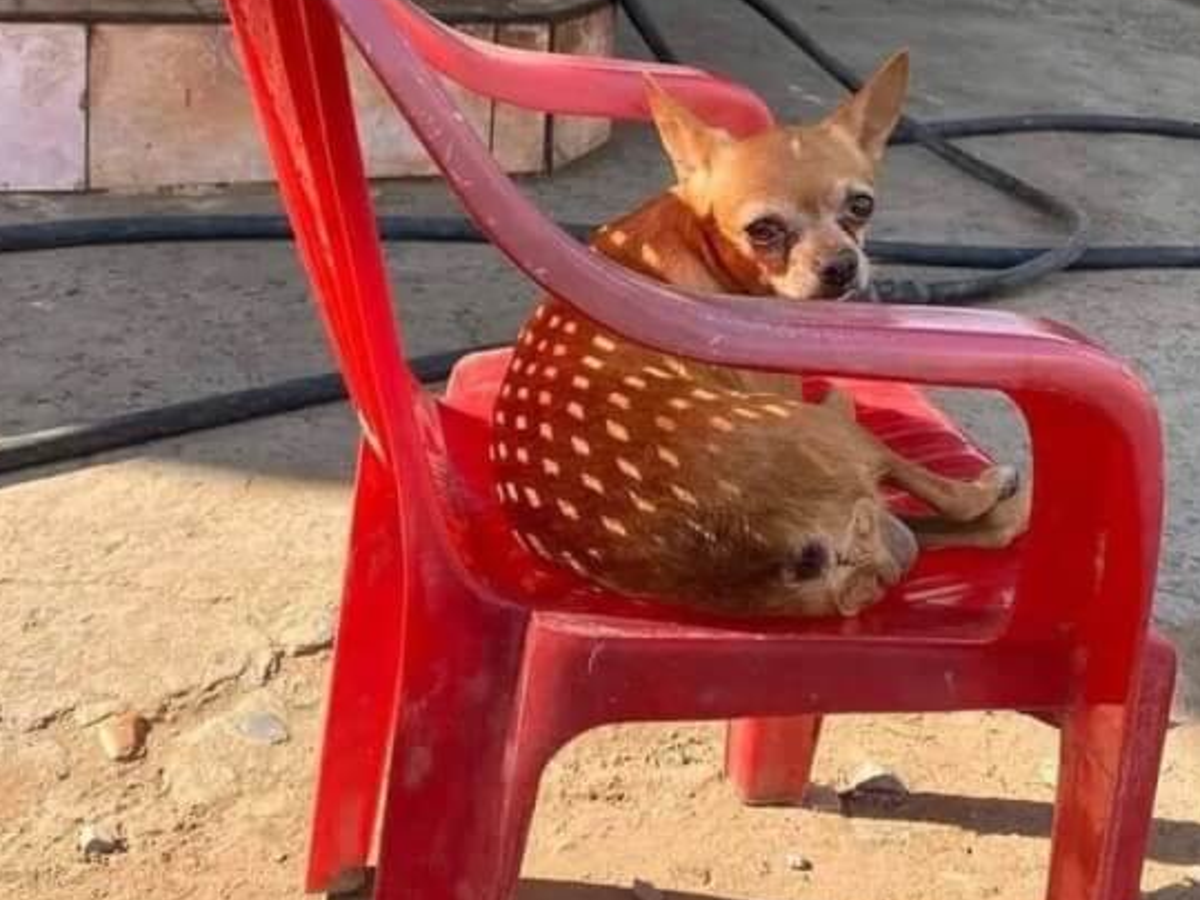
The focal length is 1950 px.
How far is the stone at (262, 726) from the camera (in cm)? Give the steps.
Endpoints: (235, 728), (288, 728)
Actual size ≈ 6.1 cm
Apparent size = 288 - 235 = 53 px
Depth = focal length · actual size / apparent size = 1950 · 6.1 / 53 = 224.4 cm
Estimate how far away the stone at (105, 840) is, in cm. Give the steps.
Endpoints: (77, 843), (127, 843)
Actual size ≈ 5.3 cm
Apparent size = 127 - 77 = 50 px
Depth = focal length · actual size / apparent size = 1950 · 5.3 / 50 = 206.7 cm
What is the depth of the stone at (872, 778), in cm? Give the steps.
Endpoints: (844, 788), (908, 788)
Actual size ≈ 7.5 cm
Apparent size = 908 - 844 = 64 px
Depth = focal length · actual size / apparent size = 1950 · 7.5 / 64 = 228.5 cm
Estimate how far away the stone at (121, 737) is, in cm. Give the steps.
Endpoints: (98, 731), (150, 731)
Actual size ≈ 5.9 cm
Apparent size = 150 - 98 = 52 px
Depth = focal length · actual size / apparent size = 1950 · 5.9 / 52 = 221.2 cm
